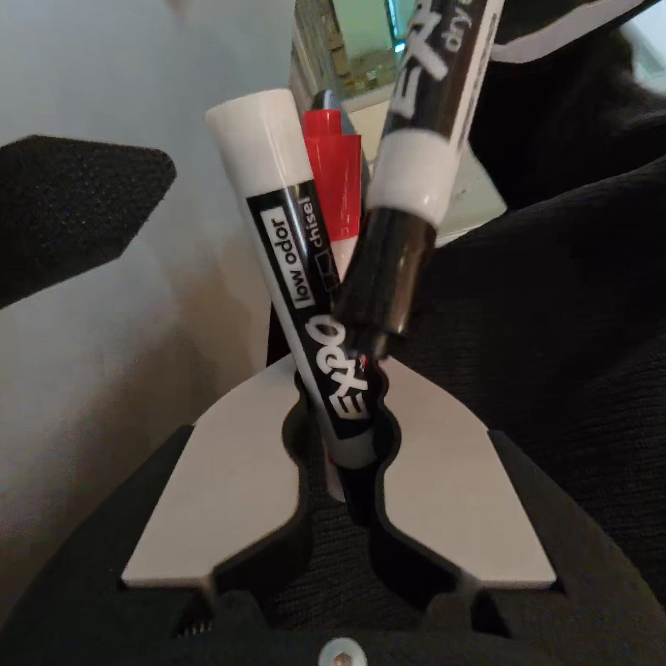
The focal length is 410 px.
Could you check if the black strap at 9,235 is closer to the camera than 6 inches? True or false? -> True.
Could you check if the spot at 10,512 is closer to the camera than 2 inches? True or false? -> False.
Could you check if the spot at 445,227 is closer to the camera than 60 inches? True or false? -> False.
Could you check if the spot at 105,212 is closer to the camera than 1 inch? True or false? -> False.
